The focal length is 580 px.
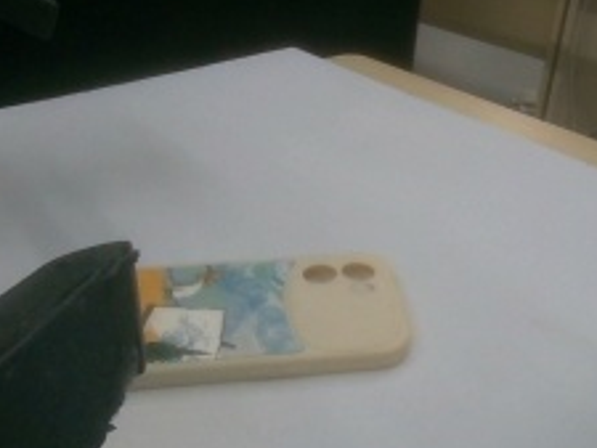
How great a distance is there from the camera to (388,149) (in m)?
0.472

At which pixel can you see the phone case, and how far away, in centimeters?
(290, 308), 28.9 centimeters

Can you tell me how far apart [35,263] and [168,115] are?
22.4 centimetres

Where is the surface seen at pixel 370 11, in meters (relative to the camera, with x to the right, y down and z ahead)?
(0.201, -0.586, 1.578)

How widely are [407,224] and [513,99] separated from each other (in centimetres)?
213.1

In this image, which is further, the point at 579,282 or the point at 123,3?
the point at 123,3

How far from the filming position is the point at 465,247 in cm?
35.1

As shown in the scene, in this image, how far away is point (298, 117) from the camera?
20.81 inches

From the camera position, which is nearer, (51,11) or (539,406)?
(539,406)

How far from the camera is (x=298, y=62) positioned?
25.95 inches

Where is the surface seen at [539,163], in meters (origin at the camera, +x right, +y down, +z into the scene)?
(0.197, -0.050, 0.450)

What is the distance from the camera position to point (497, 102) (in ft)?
7.523

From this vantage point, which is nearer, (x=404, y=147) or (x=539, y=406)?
(x=539, y=406)

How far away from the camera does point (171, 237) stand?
0.369 metres

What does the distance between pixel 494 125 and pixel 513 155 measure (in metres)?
0.107

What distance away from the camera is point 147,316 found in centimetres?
28.8

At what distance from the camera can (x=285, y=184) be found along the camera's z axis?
425mm

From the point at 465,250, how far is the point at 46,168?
1.018ft
